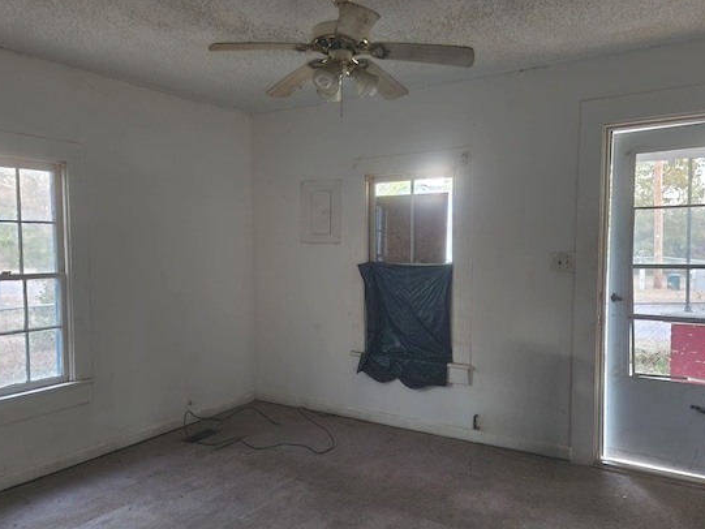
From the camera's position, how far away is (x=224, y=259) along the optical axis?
441 cm

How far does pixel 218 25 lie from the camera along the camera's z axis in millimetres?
2718

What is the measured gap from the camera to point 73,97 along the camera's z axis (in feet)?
10.8

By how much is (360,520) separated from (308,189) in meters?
2.65

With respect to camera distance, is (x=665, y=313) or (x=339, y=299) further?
(x=339, y=299)

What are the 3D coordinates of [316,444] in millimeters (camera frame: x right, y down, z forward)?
(-260, 1283, 3625)

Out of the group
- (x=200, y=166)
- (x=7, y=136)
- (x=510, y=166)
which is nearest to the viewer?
(x=7, y=136)

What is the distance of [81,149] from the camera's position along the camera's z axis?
3.31m

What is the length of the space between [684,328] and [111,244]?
3.70 m

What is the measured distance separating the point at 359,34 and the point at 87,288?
2.39m

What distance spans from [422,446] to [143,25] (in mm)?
3123

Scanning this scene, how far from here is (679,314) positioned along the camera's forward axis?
3.15m

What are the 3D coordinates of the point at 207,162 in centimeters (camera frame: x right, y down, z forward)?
(-119, -84, 424)

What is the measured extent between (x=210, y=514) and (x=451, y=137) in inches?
113

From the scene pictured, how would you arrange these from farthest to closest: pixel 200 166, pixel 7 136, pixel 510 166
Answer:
pixel 200 166, pixel 510 166, pixel 7 136

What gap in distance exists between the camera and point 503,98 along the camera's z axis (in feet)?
11.7

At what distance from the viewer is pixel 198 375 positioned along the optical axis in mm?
4160

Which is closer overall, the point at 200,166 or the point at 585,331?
the point at 585,331

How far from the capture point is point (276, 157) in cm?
453

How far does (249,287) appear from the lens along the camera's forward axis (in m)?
4.67

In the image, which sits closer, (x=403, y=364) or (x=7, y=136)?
(x=7, y=136)

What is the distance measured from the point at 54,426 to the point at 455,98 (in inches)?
136

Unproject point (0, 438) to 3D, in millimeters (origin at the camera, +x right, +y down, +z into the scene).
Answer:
(-2025, 1001, 2885)
